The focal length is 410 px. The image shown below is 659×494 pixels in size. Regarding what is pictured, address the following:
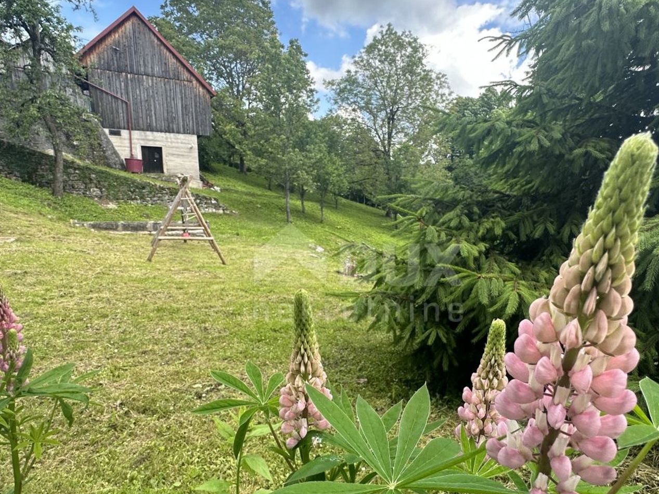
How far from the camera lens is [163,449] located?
3605 millimetres

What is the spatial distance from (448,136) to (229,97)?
29630mm

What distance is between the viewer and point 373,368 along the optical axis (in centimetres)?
527

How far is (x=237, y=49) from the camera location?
34151 mm

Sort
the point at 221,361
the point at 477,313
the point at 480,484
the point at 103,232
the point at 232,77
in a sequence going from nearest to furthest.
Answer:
1. the point at 480,484
2. the point at 477,313
3. the point at 221,361
4. the point at 103,232
5. the point at 232,77

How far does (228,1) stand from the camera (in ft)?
116

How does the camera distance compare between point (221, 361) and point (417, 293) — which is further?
point (221, 361)

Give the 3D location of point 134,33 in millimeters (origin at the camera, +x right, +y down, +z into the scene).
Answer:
(-10466, -11523, 23899)

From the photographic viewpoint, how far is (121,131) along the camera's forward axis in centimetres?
2463

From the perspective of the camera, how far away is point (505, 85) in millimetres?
4826

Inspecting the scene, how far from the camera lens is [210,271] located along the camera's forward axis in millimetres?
10857

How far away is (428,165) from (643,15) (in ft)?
79.3

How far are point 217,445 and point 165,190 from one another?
18627 millimetres

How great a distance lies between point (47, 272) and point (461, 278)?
900 centimetres

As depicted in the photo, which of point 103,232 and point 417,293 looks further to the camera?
point 103,232

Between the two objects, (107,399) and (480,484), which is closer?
(480,484)

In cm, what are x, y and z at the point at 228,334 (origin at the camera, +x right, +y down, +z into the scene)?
(-156, 140, 651)

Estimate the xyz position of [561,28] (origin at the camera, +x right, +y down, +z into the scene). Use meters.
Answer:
(2.32, -2.15, 4.04)

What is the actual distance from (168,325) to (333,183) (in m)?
17.6

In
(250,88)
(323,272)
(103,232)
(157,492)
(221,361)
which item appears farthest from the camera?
(250,88)

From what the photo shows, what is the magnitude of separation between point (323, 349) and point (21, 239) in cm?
1011

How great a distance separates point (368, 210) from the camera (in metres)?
31.6

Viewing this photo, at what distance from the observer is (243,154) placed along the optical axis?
88.1ft
